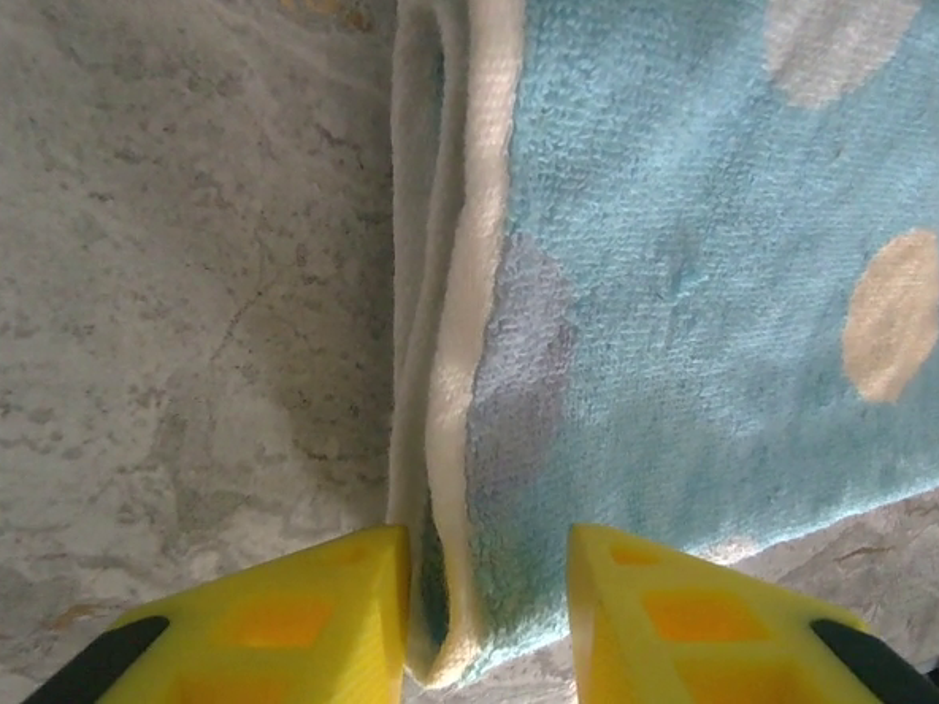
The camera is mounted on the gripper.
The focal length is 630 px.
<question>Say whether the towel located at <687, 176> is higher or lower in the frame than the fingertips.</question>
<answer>higher</answer>
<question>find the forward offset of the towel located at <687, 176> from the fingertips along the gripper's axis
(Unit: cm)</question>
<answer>approximately 2.8 cm</answer>
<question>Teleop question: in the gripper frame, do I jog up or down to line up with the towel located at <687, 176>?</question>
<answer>up</answer>
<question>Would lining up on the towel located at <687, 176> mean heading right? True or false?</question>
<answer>true</answer>
